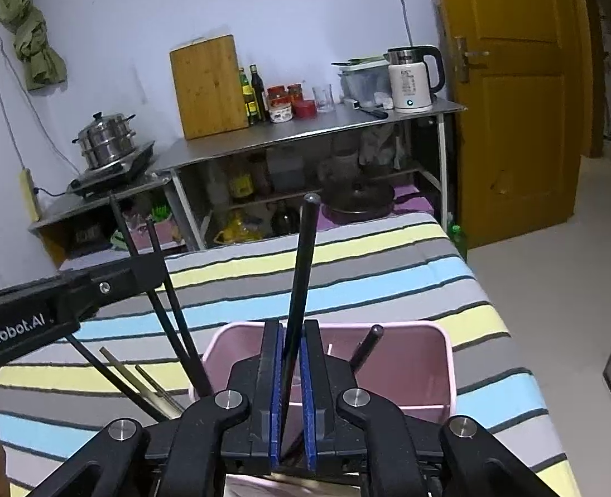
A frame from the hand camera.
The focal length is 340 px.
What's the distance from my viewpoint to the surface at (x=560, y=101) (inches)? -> It's about 46.9 in away.
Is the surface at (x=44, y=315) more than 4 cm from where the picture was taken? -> Yes
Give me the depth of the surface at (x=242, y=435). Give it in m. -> Approximately 0.066 m.
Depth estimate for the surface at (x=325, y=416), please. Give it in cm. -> Close to 7.2 cm.
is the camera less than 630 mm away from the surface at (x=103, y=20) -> No
